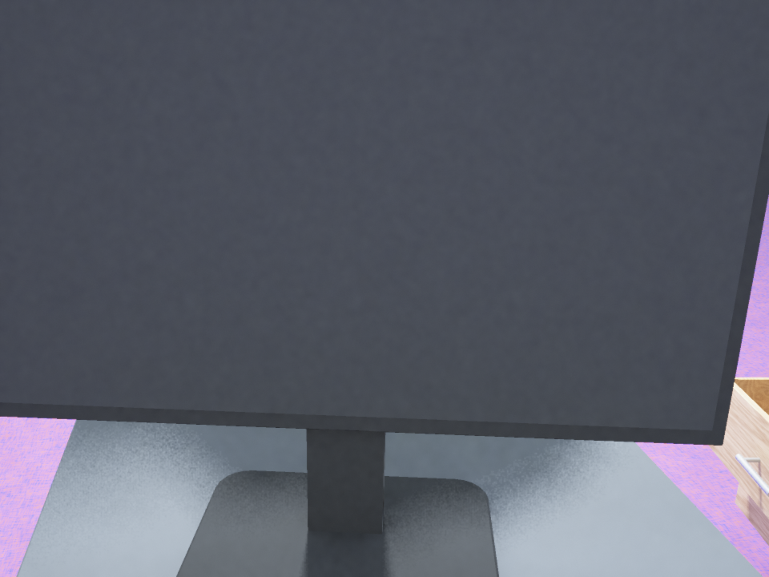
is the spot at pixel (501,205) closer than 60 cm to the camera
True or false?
true
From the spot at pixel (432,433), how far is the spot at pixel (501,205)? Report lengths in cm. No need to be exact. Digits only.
16
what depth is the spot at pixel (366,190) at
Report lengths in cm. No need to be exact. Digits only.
48
